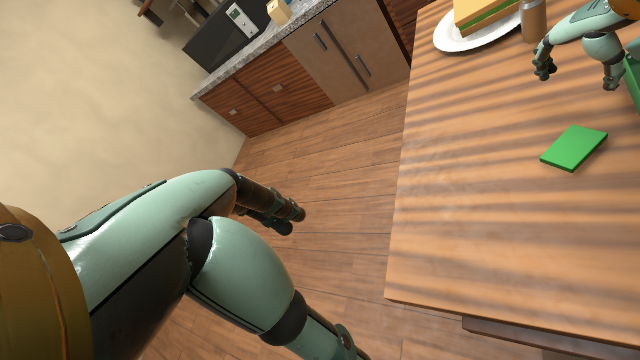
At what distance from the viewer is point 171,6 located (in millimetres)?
3021

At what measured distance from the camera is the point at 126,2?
2932 millimetres

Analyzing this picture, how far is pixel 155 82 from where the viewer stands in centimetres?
306.3

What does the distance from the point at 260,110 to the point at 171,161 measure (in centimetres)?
123.6

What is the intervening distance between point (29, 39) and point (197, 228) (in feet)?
11.963

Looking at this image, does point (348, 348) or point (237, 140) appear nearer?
point (348, 348)

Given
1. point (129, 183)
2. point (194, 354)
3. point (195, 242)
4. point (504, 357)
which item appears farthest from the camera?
point (129, 183)

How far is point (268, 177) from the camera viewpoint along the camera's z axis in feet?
9.596

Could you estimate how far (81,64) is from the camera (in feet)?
8.407

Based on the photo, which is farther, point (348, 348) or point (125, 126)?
point (125, 126)

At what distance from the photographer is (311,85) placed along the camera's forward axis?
2.634 metres

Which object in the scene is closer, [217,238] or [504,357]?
[217,238]

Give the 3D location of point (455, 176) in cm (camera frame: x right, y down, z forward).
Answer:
(28.9, -0.7, 54.7)

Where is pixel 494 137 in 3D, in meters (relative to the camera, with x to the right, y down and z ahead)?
(0.366, -0.089, 0.537)

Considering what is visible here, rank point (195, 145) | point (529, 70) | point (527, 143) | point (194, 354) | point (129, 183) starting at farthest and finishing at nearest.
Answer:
point (195, 145)
point (129, 183)
point (194, 354)
point (529, 70)
point (527, 143)

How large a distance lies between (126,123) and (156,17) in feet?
4.230

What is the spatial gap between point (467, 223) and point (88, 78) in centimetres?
353.9

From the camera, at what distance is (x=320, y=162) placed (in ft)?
8.085

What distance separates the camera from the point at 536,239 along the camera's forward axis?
0.410m

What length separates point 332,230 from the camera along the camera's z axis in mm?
1943

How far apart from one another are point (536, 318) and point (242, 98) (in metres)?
3.201

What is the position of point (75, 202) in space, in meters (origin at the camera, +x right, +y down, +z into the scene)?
(-2.298, 0.211, 2.408)

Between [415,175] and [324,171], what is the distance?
69.29 inches
